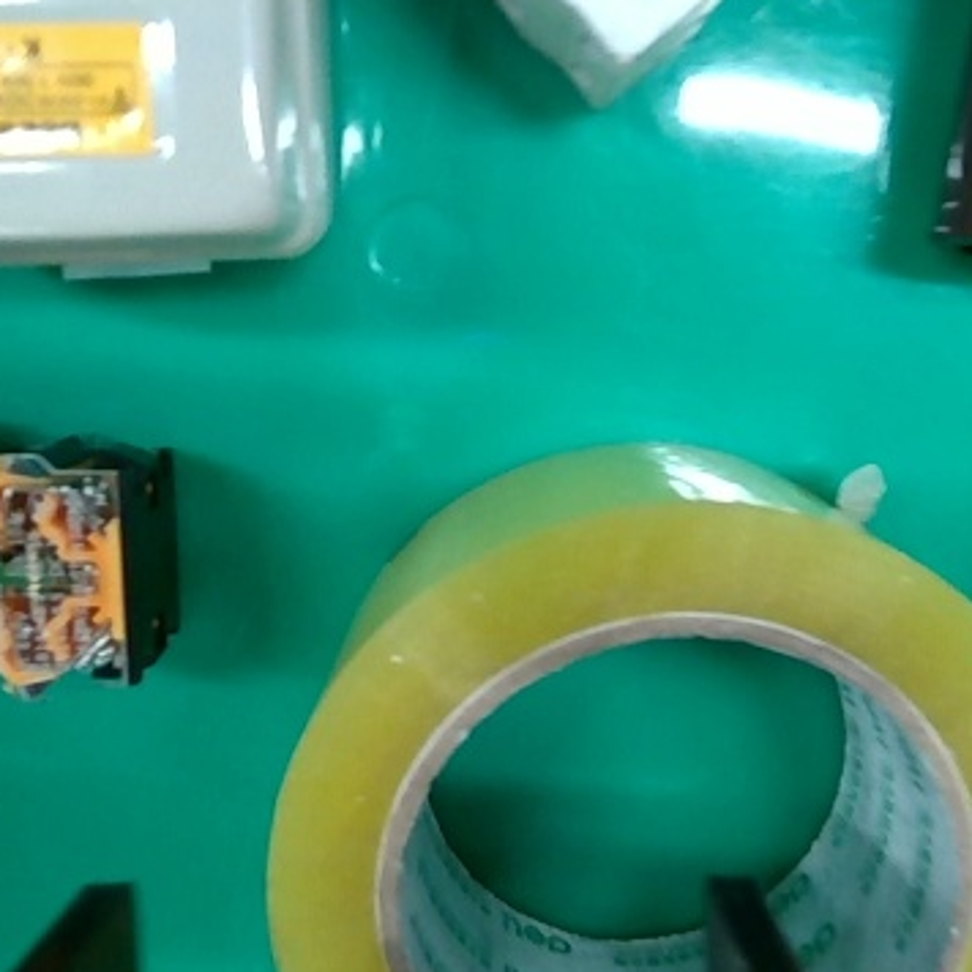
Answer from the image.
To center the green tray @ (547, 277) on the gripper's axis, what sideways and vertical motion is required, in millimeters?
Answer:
Right: 19 mm, then up: 99 mm.
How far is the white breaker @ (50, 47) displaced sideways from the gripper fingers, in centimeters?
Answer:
Left: 4 cm.
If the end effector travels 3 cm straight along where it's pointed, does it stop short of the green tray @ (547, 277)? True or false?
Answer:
False.
